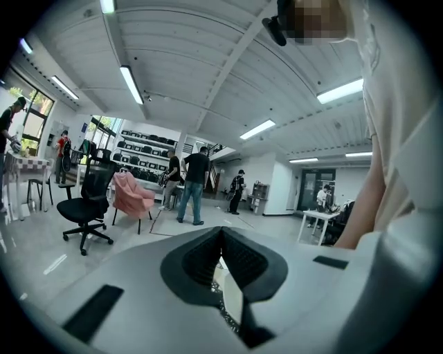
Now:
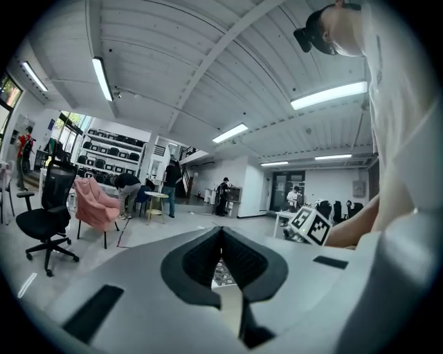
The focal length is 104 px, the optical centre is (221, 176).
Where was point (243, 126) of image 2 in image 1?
[270, 122]
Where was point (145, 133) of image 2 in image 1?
[175, 133]
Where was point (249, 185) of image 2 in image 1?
[276, 183]
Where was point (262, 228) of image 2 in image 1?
[288, 227]
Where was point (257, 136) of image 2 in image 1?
[285, 132]
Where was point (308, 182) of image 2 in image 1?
[338, 181]
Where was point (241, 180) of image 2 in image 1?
[268, 177]
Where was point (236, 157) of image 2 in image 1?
[263, 153]
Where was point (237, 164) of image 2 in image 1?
[264, 161]
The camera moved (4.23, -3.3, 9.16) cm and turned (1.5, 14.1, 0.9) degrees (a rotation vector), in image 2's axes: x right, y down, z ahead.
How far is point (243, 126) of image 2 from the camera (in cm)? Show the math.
Same point in image 1: (270, 122)
Lens distortion: too large to triangulate
Depth by eye ≈ 207.4 cm
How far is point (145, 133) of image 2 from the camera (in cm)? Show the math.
Same point in image 1: (175, 133)
Lens distortion: too large to triangulate
Depth by eye ≈ 477.9 cm
